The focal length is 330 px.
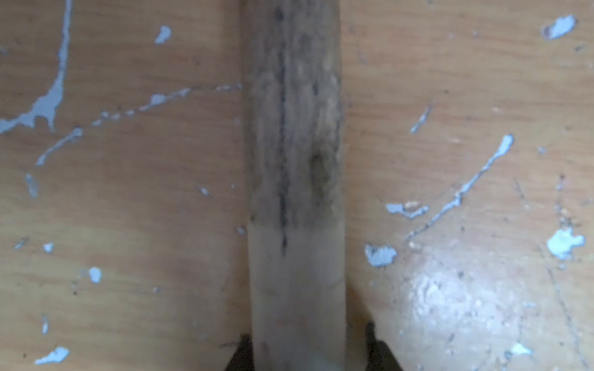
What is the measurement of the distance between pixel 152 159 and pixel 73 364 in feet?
0.227

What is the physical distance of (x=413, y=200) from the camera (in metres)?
0.089

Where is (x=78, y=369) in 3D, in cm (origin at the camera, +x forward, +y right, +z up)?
(10.8, -6.9, -5.5)

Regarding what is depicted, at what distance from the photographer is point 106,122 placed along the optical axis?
0.090 meters

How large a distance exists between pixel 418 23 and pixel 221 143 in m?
0.058

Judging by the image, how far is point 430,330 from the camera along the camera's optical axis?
9.7 centimetres

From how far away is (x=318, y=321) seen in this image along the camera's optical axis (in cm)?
7.8

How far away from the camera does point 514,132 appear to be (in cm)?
8.4

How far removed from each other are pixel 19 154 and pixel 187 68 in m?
0.054

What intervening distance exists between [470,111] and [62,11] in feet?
0.353

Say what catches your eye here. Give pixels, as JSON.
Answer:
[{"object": "pale sickle handle", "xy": [295, 130]}]

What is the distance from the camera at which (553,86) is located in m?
0.081

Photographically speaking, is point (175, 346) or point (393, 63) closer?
point (393, 63)

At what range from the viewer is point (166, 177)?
92mm

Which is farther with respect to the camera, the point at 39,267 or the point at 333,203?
the point at 39,267

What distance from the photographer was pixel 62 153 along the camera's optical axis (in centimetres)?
9.3

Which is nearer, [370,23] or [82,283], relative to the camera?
[370,23]

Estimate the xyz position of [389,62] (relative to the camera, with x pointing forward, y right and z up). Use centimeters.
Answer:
(8.2, 2.4, 2.9)
